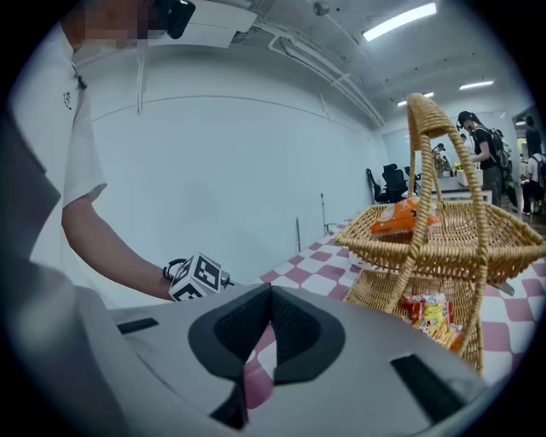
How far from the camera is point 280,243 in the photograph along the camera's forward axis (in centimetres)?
124.0

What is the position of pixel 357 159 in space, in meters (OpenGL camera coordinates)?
(1.789, 1.226, -2.297)

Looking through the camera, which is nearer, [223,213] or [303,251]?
[303,251]

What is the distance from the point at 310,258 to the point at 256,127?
4.124 ft

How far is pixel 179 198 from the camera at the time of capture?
799 mm

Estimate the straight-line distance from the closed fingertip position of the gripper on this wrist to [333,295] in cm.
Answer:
28.2

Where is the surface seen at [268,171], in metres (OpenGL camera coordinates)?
(-0.040, 0.436, -1.179)

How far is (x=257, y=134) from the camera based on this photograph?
1117 millimetres

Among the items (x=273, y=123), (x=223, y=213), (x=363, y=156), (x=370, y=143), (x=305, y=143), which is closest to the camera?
(x=223, y=213)

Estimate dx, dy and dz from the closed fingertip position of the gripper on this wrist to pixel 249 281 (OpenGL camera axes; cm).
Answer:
(-19.8, -52.1, -96.3)

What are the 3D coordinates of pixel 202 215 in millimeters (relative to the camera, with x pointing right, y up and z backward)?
(-518, 11, -885)

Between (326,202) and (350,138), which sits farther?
(350,138)

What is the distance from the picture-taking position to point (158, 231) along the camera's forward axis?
71.9 cm

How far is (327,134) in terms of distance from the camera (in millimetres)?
1738

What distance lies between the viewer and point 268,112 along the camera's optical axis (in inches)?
46.62

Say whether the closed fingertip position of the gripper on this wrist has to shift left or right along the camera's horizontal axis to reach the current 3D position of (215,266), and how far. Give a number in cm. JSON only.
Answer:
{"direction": "left", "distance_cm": 10.2}

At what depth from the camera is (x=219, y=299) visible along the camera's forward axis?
7.6 cm

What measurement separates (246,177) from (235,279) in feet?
2.890

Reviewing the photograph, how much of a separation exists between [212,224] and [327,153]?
1790 mm

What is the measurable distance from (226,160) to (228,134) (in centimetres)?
25.8

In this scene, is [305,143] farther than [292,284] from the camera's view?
Yes

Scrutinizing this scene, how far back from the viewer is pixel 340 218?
1837mm

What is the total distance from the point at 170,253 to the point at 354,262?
1075mm

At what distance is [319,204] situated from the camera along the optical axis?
1.559 metres

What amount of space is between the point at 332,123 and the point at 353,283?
8.489ft

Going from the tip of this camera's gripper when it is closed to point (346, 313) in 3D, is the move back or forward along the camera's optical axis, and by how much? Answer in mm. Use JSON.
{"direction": "back", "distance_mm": 48}

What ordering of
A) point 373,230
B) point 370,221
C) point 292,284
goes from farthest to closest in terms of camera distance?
1. point 292,284
2. point 370,221
3. point 373,230
